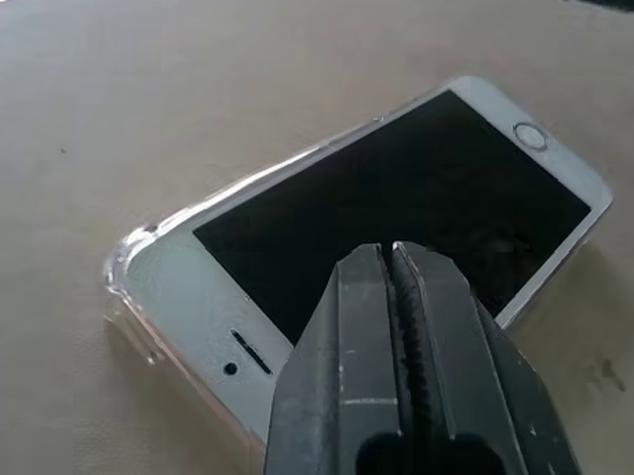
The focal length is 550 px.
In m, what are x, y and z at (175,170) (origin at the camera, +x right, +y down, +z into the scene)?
(-0.034, -0.016, 0.131)

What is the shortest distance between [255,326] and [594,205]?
107 mm

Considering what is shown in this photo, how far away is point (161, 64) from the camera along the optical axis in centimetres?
15.5

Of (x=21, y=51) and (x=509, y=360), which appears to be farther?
(x=21, y=51)

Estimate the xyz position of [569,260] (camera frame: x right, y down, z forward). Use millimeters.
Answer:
(73, 7, 155)

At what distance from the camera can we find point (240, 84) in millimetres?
159

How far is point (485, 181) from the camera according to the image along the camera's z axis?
5.86 inches

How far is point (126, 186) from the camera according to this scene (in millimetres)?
125

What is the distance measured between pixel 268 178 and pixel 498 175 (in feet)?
0.21

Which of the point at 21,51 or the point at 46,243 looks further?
the point at 21,51

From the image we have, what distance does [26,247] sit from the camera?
0.11m

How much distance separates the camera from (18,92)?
134mm

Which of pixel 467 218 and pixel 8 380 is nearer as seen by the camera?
pixel 8 380

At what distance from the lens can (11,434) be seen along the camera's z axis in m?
0.09

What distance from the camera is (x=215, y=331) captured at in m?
0.10

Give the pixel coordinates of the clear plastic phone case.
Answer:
(124,273)

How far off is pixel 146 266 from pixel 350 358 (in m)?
0.06

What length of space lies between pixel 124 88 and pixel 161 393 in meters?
0.08
